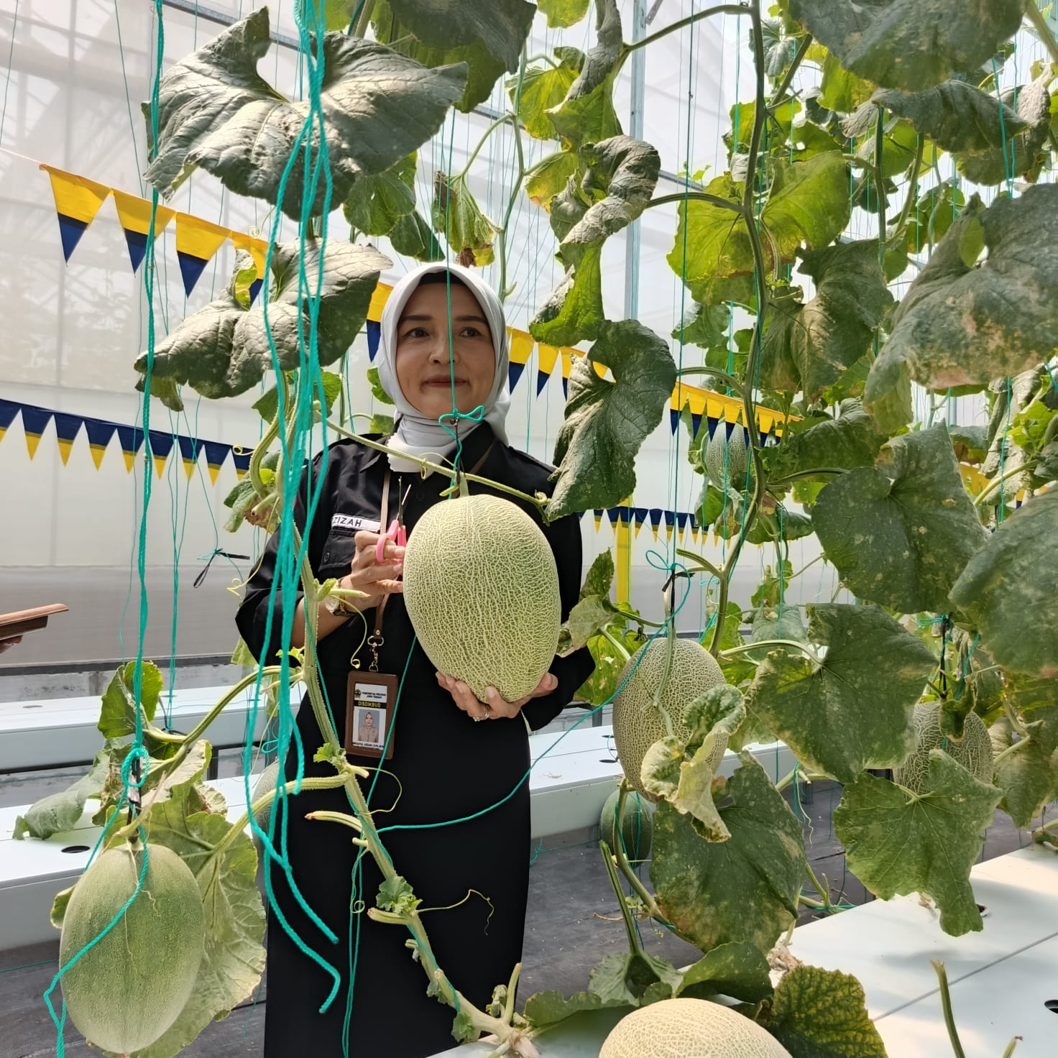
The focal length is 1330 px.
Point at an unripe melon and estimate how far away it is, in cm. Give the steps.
Location: (482, 595)
Opposite edges: (455, 499), (514, 701)
Size in the image = √((514 − 455)² + (701 − 499)²) = 210 px
Actual size ≈ 23.6 cm
Distance = focal length × actual size ÷ size in the image = 1330 × 23.6 ÷ 210 = 149.5 cm
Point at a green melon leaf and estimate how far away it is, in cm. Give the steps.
Location: (258, 112)
Opposite edges: (160, 128), (461, 93)
Size in the image = √((461 − 160)² + (128 − 93)²) = 303 px
Actual size ≈ 25.5 cm
Distance = focal length × actual size ÷ size in the image = 1330 × 25.5 ÷ 303 = 111.9 cm
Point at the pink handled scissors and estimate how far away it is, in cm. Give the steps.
Location: (394, 531)
Opposite edges: (379, 564), (410, 486)
Size in the image = √((410 − 379)² + (564 − 486)²) = 84 px
Actual size ≈ 10.5 cm
Distance = focal length × actual size ÷ size in the image = 1330 × 10.5 ÷ 84 = 166.2 cm
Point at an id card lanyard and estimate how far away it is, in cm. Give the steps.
Location: (372, 681)
Opposite edges: (366, 755), (392, 474)
Size in the image = √((392 − 366)² + (755 − 474)²) = 282 px
Actual size ≈ 39.0 cm
Distance = focal length × actual size ÷ size in the image = 1330 × 39.0 ÷ 282 = 183.9 cm
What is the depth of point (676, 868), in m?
1.45
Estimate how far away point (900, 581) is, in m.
1.52
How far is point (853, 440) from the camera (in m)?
1.62
